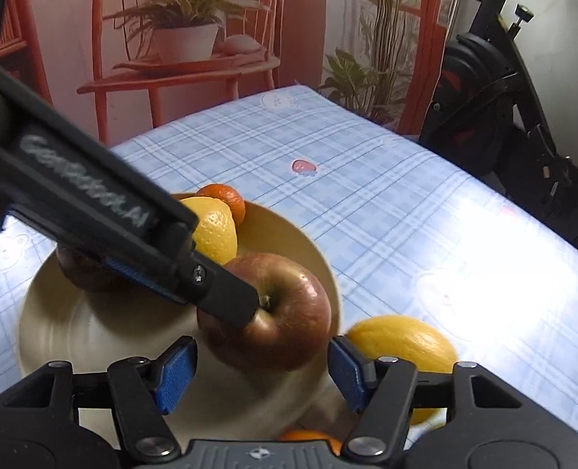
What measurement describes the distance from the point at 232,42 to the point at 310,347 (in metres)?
0.746

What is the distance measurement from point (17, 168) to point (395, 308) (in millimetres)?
226

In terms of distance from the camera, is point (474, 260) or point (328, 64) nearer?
point (474, 260)

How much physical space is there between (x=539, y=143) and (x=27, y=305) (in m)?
0.853

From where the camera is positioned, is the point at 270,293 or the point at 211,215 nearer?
the point at 270,293

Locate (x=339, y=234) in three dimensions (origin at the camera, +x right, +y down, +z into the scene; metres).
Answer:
(0.040, 0.000, 0.283)

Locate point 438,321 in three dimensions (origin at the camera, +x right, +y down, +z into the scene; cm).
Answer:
(10.3, 5.8, 22.7)

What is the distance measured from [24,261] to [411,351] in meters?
0.285

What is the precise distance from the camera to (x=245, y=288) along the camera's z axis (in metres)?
0.135

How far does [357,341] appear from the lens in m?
0.167

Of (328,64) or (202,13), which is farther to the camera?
(328,64)

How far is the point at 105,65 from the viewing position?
0.638 meters

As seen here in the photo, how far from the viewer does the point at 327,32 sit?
0.770 metres

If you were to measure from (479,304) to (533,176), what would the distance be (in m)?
0.816

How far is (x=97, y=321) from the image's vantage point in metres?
0.202

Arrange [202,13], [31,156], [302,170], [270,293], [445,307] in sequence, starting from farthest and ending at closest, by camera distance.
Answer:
1. [202,13]
2. [302,170]
3. [445,307]
4. [270,293]
5. [31,156]

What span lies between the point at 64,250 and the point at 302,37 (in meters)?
0.763

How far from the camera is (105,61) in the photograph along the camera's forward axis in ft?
2.073

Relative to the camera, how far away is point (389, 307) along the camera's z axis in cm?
23.4

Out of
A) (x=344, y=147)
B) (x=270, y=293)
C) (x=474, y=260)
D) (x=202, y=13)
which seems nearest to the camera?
(x=270, y=293)

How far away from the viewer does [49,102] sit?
2.043 feet

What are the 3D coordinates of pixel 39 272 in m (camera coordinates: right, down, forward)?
(-0.162, 0.023, 0.194)

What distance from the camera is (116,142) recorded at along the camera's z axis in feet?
2.510
